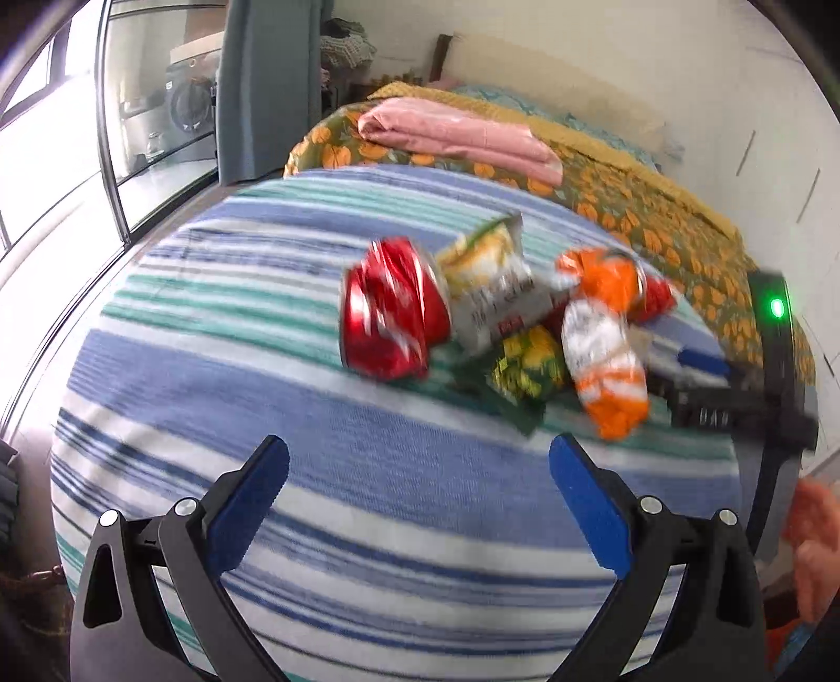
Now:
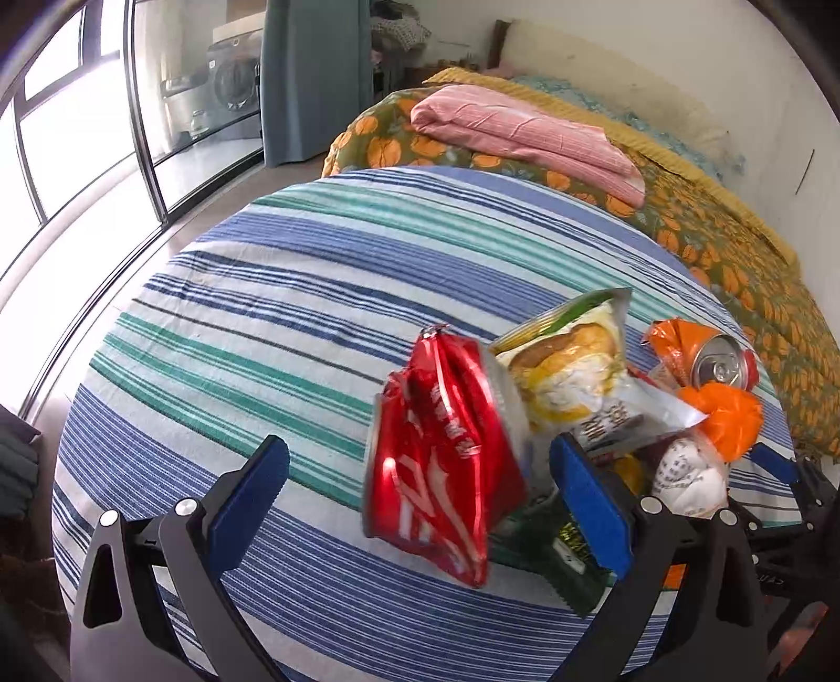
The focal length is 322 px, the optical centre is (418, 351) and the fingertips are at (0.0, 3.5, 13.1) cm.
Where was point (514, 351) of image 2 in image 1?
[441, 259]
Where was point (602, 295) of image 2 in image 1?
[500, 221]
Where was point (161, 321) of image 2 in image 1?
[166, 276]
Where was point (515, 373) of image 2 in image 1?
[442, 267]
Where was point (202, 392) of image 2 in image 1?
[208, 311]
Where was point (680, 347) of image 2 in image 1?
[583, 268]
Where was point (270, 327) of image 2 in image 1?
[259, 269]
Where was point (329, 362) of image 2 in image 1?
[307, 283]
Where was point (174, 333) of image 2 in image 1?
[180, 280]
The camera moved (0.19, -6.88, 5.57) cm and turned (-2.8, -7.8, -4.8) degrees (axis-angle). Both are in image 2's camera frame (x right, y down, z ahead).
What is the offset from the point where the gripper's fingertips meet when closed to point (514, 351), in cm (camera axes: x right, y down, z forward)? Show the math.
Match in image 1: (441, 259)
Lens distortion: small
Corrected for the turn = (441, 259) rotated by (2.8, 7.8, 4.8) degrees = (495, 244)
Parallax in y = 244 − 351 = -107 px
Pixels from centre = 244 − 351 = -107 px
Depth = (focal length × move down − pixels from centre × move ahead) ÷ parallax = (322 × (-6.88) − (-107) × 5.57) ÷ (-107) = (-2215.36 − (-595.99)) ÷ (-107) = -1619.37 ÷ (-107) = 15.1 cm
Right of the camera = (x − centre x) × depth ÷ focal length = (514 − 418) × 15.1 ÷ 322 = 4.5 cm
Down from the camera = (y − centre y) × depth ÷ focal length = (351 − 351) × 15.1 ÷ 322 = 0.0 cm
Offset = (right, down, depth) − fingertips = (4.5, 0.0, 15.1) − (0.0, 3.5, 13.1) = (4.5, -3.5, 2.0) cm
Is that point where the fingertips would close? no
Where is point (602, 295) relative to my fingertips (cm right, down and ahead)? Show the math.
Match in image 1: (500, 221)
Lens distortion: too large to triangulate
Depth ≈ 14.0 cm
Right of the camera ≈ 9.2 cm
Down from the camera ≈ -2.8 cm
Offset = (right, down, depth) − fingertips = (9.2, -2.8, 14.0) − (0.0, 3.5, 13.1) = (9.2, -6.3, 0.9) cm
Is that point where the fingertips would close? no
